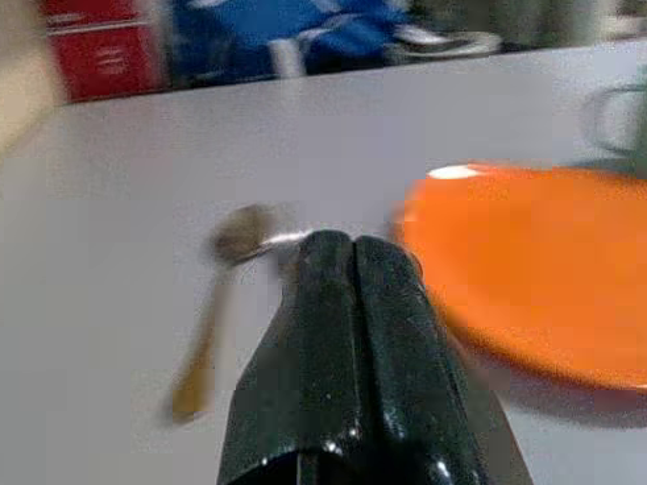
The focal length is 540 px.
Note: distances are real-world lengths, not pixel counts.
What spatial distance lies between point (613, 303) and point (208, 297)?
229mm

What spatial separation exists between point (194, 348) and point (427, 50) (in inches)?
29.84

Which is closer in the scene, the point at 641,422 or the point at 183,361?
the point at 641,422

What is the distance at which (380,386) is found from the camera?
0.206 feet

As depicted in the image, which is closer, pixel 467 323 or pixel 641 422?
pixel 641 422

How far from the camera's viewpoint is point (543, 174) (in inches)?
16.70

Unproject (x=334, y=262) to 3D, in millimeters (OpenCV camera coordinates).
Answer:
(2, 3, 85)

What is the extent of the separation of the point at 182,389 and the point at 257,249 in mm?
125

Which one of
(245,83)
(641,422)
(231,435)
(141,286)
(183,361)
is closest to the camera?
(231,435)

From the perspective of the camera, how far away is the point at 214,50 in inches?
32.12

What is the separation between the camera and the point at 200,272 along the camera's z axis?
352 millimetres

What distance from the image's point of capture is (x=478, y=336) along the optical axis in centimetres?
27.5

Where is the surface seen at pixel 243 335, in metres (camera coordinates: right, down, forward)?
(-0.044, 0.050, 0.294)

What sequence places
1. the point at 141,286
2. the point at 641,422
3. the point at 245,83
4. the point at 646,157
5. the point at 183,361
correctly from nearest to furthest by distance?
1. the point at 641,422
2. the point at 183,361
3. the point at 141,286
4. the point at 646,157
5. the point at 245,83

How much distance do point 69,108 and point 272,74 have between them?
1.006 ft

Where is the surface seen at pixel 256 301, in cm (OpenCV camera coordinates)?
(-4.0, 3.5, 32.0)

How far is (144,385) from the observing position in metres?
0.27

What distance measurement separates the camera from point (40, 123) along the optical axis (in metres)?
0.71

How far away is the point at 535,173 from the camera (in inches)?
16.80

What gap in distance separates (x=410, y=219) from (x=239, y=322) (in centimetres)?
13.9

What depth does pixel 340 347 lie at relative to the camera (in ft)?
0.22

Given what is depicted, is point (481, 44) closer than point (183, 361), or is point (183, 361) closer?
point (183, 361)

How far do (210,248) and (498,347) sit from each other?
203 mm
